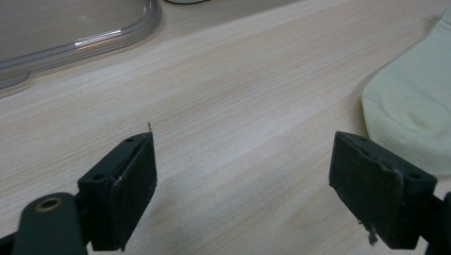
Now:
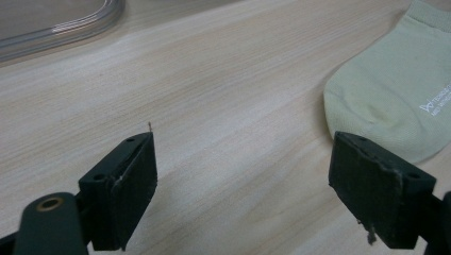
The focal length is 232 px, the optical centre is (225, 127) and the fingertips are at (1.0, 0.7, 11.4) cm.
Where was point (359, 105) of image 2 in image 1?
[399, 112]
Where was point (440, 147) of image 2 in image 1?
out of view
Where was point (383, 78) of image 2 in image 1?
[421, 84]
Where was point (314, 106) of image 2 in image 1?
[350, 113]
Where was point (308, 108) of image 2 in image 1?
[345, 115]
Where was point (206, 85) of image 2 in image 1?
[243, 91]
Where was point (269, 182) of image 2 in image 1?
[311, 188]
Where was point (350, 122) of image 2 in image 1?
[392, 130]
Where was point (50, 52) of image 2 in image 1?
[94, 59]
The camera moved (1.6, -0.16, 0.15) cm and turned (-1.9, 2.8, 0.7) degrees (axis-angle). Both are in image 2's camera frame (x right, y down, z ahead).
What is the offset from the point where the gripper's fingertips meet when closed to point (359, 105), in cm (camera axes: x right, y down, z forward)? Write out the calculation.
In image 1: (399, 112)
Lens distortion: small
With the camera's turn undone = (399, 112) rotated by (1.9, -2.8, -0.7) degrees = (382, 103)
Parallax in x = 382 - 359 = 23 px
Pixels from centre = 382 - 225 = 157 px
Depth = (focal length * move right - pixels from centre * move ahead) / parallax = (232 * 1.6 - 157 * 0.15) / 23 = (371.2 - 23.55) / 23 = 347.65 / 23 = 15.1 cm
Right of the camera = (x - centre x) * depth / focal length = (359 - 225) * 15.1 / 232 = 8.7 cm
Down from the camera = (y - centre y) * depth / focal length = (105 - 127) * 15.1 / 232 = -1.4 cm
Offset = (right, down, depth) - fingertips = (8.7, -1.4, 15.1) - (1.0, 0.7, 11.4) = (7.7, -2.1, 3.7) cm
If I closed now, would that point be between the fingertips? no
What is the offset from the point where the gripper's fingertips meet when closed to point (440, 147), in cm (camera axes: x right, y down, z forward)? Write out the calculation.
In image 1: out of view, so can't triangulate
Depth ~ 14.8 cm
Right of the camera ~ 13.9 cm
Down from the camera ~ 1.3 cm
Offset = (right, down, depth) - fingertips = (13.9, 1.3, 14.8) - (1.0, 0.7, 11.4) = (12.9, 0.6, 3.4) cm
If I closed now, would that point be between the fingertips? no
